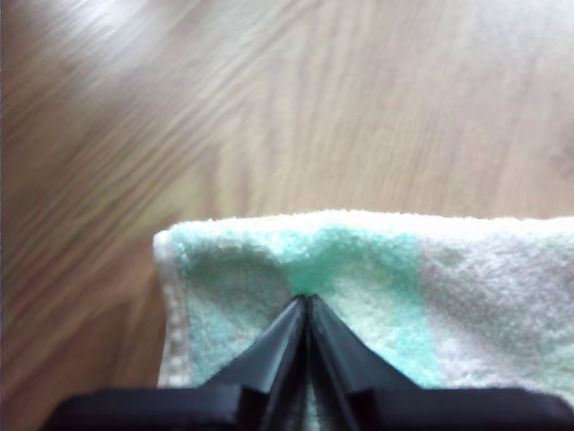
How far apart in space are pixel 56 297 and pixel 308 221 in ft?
0.289

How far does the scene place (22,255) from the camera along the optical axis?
142 millimetres

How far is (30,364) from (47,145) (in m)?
0.084

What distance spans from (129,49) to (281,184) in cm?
9.8

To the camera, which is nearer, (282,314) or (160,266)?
(282,314)

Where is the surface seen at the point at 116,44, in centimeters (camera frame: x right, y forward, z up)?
(-8.1, 18.7, 8.1)

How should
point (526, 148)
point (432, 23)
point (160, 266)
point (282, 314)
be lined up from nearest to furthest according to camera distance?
1. point (282, 314)
2. point (160, 266)
3. point (526, 148)
4. point (432, 23)

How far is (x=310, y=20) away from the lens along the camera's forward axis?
8.00 inches

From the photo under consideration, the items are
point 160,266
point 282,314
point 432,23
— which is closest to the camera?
point 282,314

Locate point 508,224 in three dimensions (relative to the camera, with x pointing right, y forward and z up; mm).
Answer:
(81, 154, -1)

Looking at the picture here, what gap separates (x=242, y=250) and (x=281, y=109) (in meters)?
0.074

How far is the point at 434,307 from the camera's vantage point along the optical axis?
141mm

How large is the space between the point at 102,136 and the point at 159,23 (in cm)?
6.8

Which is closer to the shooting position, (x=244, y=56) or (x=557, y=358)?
(x=557, y=358)

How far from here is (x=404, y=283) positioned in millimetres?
142

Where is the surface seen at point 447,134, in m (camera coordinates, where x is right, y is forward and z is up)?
(0.067, 0.178, 0.038)

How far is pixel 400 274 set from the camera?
0.142 metres

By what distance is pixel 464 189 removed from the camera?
0.544 ft

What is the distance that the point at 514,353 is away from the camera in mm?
137

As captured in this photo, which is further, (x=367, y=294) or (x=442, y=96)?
(x=442, y=96)

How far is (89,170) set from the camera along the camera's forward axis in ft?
0.518

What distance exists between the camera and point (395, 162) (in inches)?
6.66

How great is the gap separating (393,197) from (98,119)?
12.5 cm
